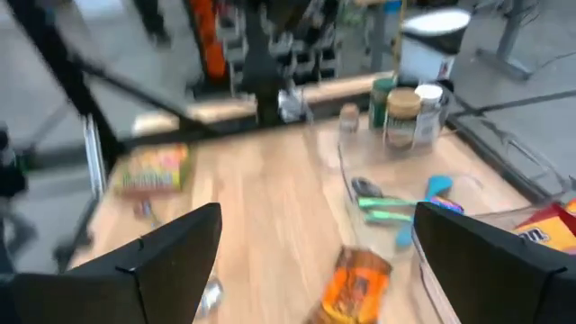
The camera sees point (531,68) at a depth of 2.48 m.
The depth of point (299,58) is 2.22 m.
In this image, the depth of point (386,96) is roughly 0.56 m.
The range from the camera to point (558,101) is 2.09 m.
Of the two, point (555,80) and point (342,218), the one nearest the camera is point (342,218).
